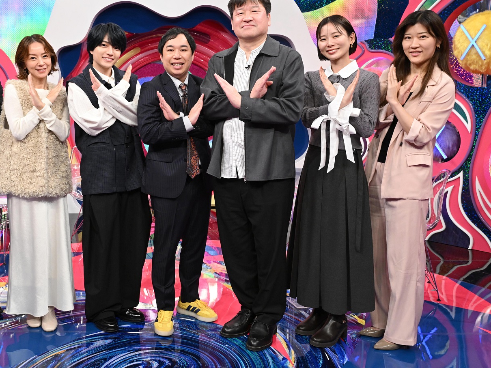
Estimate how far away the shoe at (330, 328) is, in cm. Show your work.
Edges: (344, 315), (318, 347)
True span across the view ≈ 22.2 cm
Span in the image = √((344 − 318)² + (347 − 315)²) = 41 px
Focal length ≈ 540 px
Distance from the camera = focal length × true span ÷ span in the image = 540 × 22.2 ÷ 41 = 292.4 cm
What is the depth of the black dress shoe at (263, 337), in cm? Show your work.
Edges: (262, 322), (253, 350)
True span across the view ≈ 16.0 cm
Span in the image = √((262 − 253)² + (350 − 322)²) = 29 px
Distance from the camera = focal length × true span ÷ span in the image = 540 × 16.0 ÷ 29 = 297.9 cm
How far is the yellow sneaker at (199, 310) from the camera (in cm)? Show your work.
Edges: (177, 302), (217, 316)
True span across the view ≈ 25.0 cm
Span in the image = √((217 − 177)² + (316 − 302)²) = 42 px
Distance from the camera = focal length × true span ÷ span in the image = 540 × 25.0 ÷ 42 = 321.4 cm
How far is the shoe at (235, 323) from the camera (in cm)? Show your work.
Edges: (222, 336), (251, 310)
True span across the view ≈ 21.4 cm
Span in the image = √((251 − 222)² + (336 − 310)²) = 39 px
Distance from the camera = focal length × true span ÷ span in the image = 540 × 21.4 ÷ 39 = 296.3 cm
